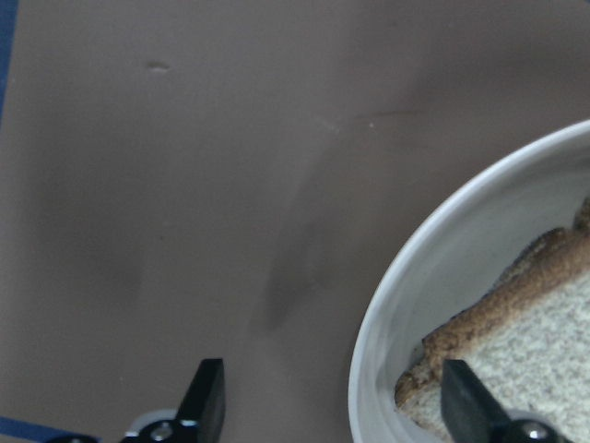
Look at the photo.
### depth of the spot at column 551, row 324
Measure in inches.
Depth: 6.0in.

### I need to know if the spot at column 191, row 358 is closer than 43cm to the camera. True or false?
true

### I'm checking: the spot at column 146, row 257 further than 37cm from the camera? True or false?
false

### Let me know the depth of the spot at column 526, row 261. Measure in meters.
The spot at column 526, row 261 sits about 0.168m away.

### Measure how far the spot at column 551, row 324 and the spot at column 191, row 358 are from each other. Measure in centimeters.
Around 14.0cm.

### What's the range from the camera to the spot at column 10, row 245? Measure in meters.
Close to 0.158m.

